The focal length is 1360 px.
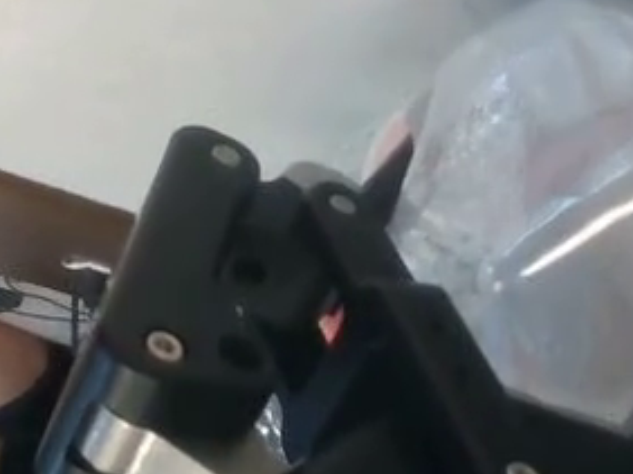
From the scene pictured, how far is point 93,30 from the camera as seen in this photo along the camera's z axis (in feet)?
1.199

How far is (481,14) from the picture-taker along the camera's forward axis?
0.980ft

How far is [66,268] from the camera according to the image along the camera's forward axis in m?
1.014

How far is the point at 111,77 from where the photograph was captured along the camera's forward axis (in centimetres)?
40.3

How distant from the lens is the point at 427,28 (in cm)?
31.2
